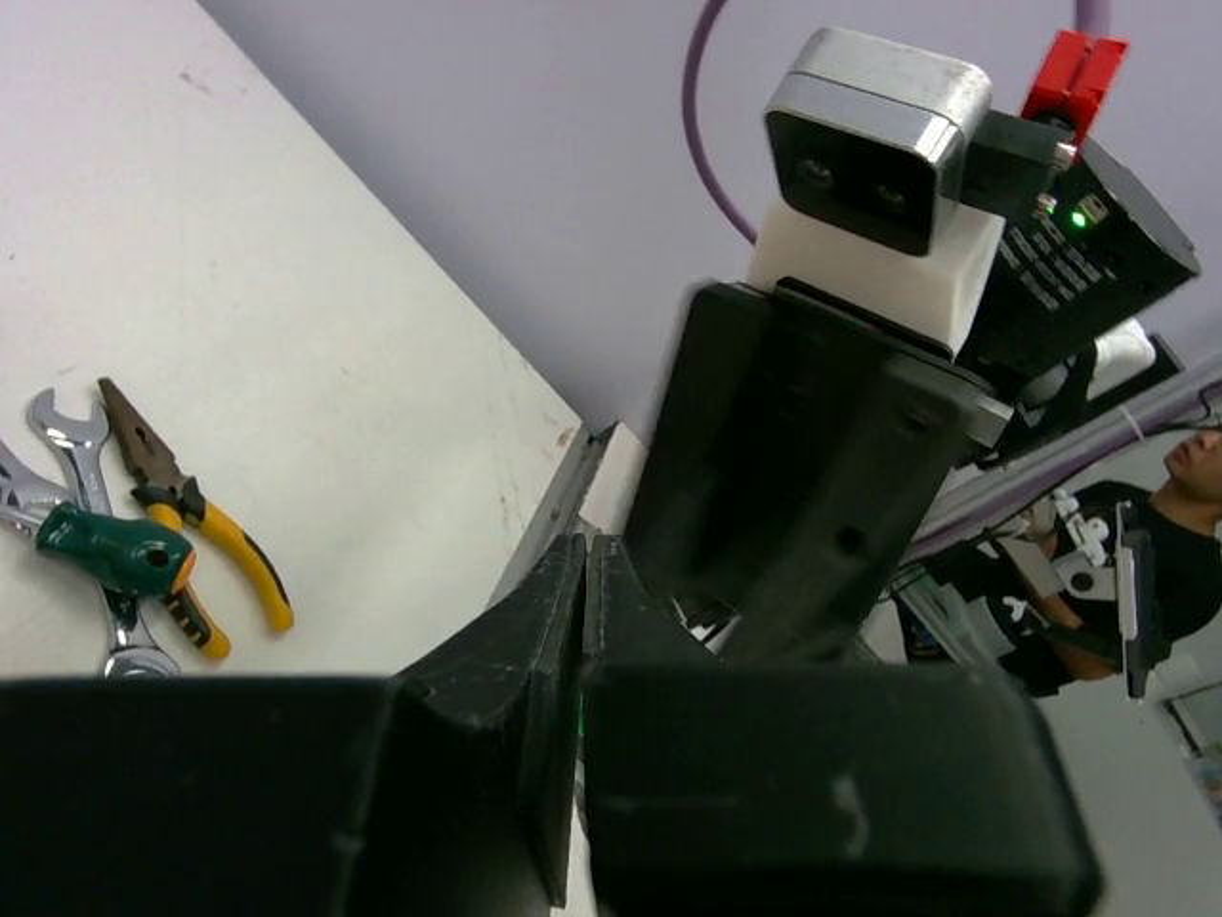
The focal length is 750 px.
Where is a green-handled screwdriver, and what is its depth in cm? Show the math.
Position in the image: (134, 554)
Edges: (21, 532), (192, 569)
Apparent size = sqrt((192 - 21)**2 + (569 - 532)**2) = 175 px
Real size ~ 7.3 cm
Depth = focal length * real size / apparent size = 750 * 7.3 / 175 = 31.3 cm
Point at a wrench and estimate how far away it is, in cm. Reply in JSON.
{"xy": [138, 658], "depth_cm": 33.1}
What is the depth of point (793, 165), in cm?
17.0
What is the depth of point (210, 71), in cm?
61.7
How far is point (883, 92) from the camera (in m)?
0.150
